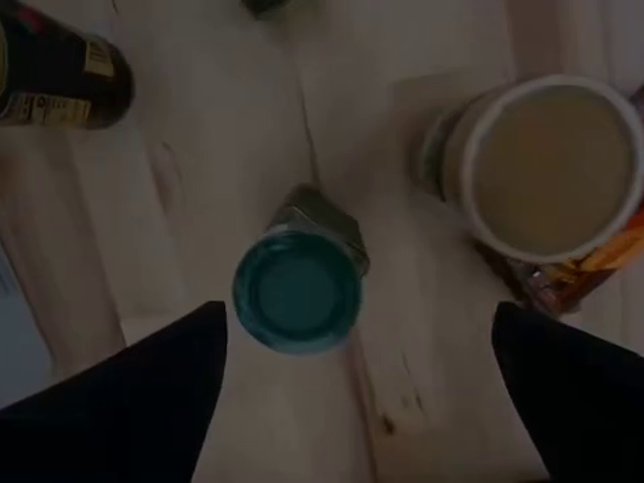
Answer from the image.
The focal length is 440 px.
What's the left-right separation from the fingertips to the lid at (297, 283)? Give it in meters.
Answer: 0.017 m to the left.
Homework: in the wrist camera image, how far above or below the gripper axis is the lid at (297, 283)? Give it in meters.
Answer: 0.011 m up.
